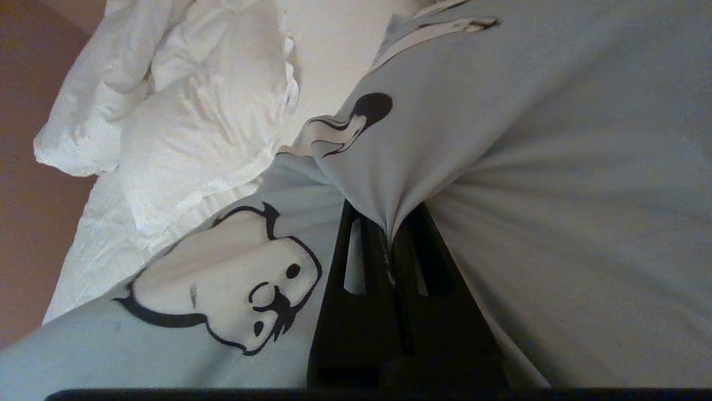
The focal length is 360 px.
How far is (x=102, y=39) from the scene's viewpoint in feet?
3.870

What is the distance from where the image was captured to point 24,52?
201.3 centimetres

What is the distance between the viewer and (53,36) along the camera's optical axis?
84.94 inches

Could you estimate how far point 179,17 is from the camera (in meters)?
1.210

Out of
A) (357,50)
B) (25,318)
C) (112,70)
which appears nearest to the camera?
(357,50)

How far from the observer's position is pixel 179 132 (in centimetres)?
93.1

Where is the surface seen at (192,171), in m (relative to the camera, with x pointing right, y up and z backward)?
(-0.433, 0.083, -0.937)

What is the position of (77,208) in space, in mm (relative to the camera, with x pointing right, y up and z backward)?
(-1604, -22, -2040)

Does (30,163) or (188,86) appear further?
(30,163)

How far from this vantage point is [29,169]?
1898 millimetres

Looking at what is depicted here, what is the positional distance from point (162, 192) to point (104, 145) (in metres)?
0.387

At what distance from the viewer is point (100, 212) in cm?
135.3

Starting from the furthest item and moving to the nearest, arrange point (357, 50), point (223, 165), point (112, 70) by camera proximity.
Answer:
1. point (112, 70)
2. point (223, 165)
3. point (357, 50)

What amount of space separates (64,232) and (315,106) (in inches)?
79.48

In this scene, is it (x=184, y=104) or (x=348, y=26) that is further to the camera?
(x=184, y=104)

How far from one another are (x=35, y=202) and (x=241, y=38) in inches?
70.64

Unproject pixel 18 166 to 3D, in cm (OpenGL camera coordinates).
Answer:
(-177.0, 19.7, -186.5)

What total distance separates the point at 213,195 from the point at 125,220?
49.0 cm

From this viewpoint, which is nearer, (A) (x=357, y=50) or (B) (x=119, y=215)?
(A) (x=357, y=50)

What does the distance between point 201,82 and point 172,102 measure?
110 millimetres

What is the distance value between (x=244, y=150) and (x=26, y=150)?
1811mm

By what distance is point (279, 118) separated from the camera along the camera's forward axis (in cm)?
77.9

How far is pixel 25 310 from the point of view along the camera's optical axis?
176.3 centimetres
